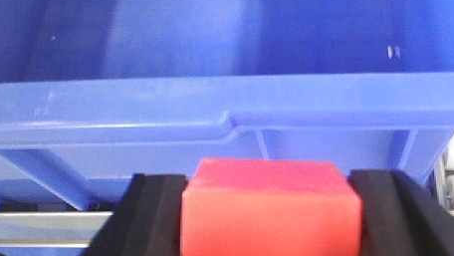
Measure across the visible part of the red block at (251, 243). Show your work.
True size ≈ 3.4 cm
Edges: (180, 243), (360, 243)
Apparent size = 360 - 180 = 180 px
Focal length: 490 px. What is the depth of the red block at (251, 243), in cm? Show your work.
Depth = focal length · true size / apparent size = 490 · 3.4 / 180 = 9.3 cm
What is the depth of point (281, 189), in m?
0.09
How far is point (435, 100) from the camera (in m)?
0.18
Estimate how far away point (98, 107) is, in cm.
19.9
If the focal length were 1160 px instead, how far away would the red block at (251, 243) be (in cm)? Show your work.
Depth = focal length · true size / apparent size = 1160 · 3.4 / 180 = 21.9 cm
